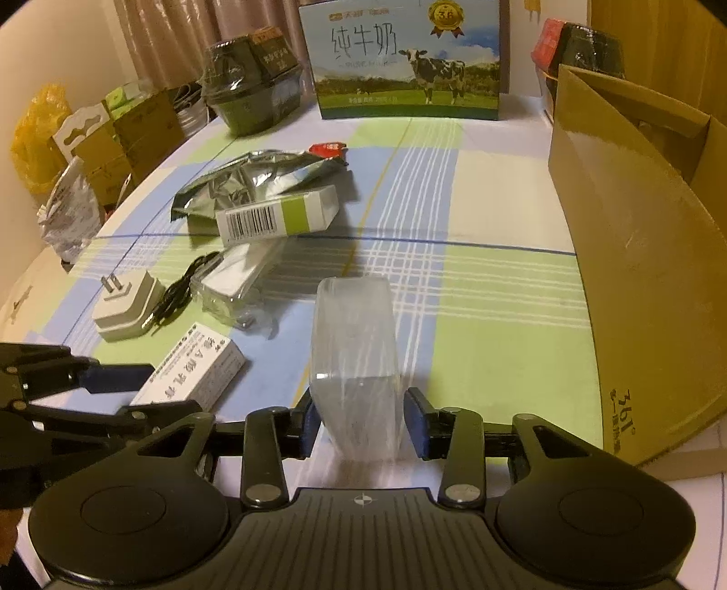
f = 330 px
When you look at this photo, can you tell me which of the two, point (635,200) or point (599,107), is positioned farther away from the camera that took it?
A) point (635,200) B) point (599,107)
B

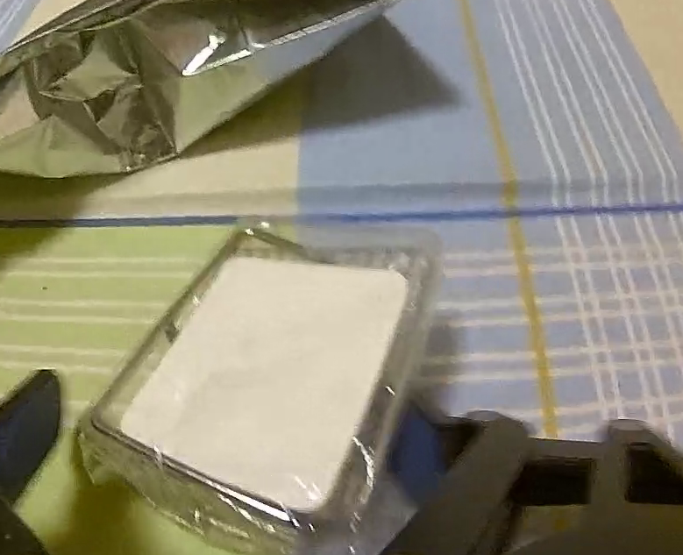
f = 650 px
When you look at this photo, can you tell me which of the two, the wrapped white box near (268,384) or point (449,231), is positioned farther away from the camera that took it?
A) the wrapped white box near (268,384) B) point (449,231)
B

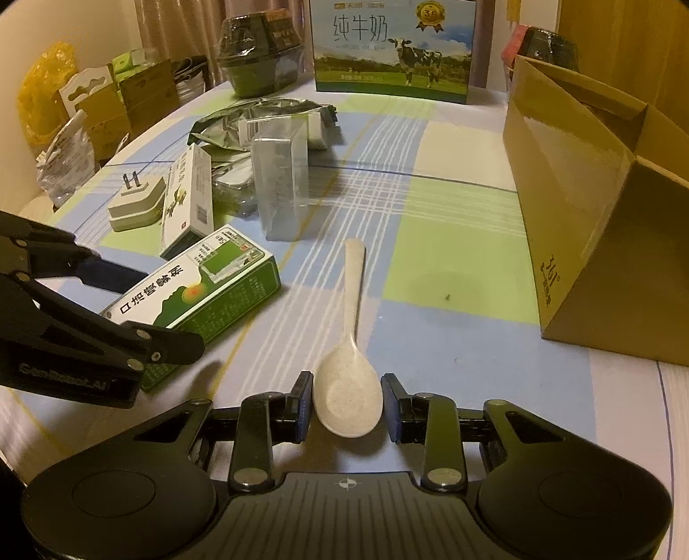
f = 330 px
When you look at this photo, can you tell me which of the two, point (102,115) or the cardboard box near (614,216), is positioned farther away from the camera that took it?
A) point (102,115) B) the cardboard box near (614,216)
A

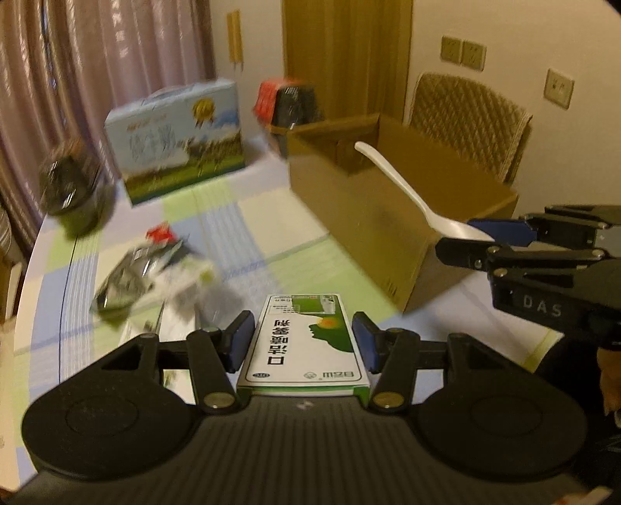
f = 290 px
When you look at this photo, can you tell me which of the two, the dark wrapped pot near (74,194) or the green-and-white box near (305,344), is positioned farther away from the camera that took it?
A) the green-and-white box B) the dark wrapped pot
B

